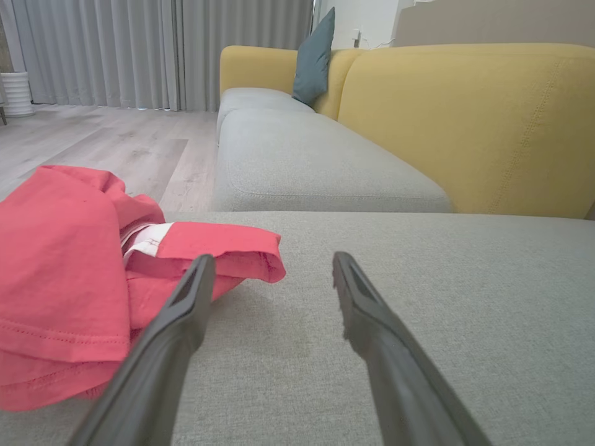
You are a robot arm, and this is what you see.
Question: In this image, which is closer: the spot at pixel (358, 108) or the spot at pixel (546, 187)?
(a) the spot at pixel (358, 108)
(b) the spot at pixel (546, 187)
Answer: (b) the spot at pixel (546, 187)

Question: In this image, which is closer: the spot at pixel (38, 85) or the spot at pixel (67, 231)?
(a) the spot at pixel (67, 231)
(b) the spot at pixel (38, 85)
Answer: (a) the spot at pixel (67, 231)

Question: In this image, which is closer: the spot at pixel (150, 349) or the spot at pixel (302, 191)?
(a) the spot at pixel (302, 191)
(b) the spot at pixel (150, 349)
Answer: (b) the spot at pixel (150, 349)

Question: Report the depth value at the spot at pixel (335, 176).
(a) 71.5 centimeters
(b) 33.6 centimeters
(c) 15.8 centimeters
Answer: (a) 71.5 centimeters

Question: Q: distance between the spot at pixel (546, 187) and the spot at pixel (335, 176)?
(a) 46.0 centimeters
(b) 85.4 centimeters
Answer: (a) 46.0 centimeters

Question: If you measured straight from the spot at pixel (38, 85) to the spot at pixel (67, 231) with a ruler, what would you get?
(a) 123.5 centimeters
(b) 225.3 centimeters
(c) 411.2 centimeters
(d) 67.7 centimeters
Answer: (c) 411.2 centimeters

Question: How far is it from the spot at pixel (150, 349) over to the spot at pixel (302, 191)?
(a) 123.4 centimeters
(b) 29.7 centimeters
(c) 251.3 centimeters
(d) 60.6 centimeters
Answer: (d) 60.6 centimeters

